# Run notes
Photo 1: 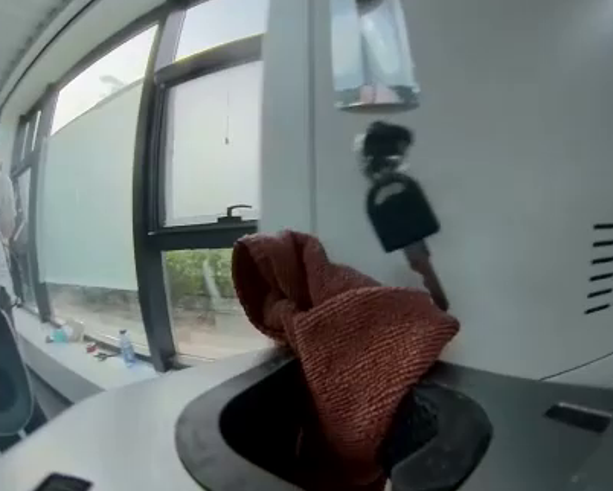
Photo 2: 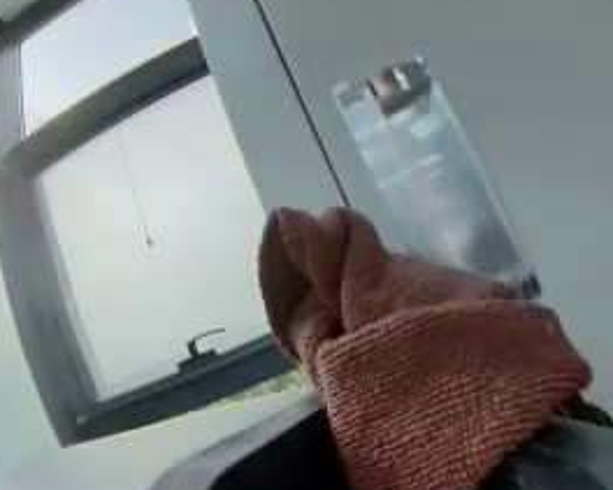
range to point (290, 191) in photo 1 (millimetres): 115
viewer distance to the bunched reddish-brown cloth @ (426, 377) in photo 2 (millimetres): 70
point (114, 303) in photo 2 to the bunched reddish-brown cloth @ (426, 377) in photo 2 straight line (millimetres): 999
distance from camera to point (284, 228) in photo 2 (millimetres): 105
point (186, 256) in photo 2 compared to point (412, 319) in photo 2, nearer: point (412, 319) in photo 2
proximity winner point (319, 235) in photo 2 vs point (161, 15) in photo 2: point (319, 235) in photo 2
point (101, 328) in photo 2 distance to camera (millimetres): 905
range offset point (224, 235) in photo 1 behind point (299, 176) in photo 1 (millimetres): 764
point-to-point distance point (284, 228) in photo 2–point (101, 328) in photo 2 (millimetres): 1002
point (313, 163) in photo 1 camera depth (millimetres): 111
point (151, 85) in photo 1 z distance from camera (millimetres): 881
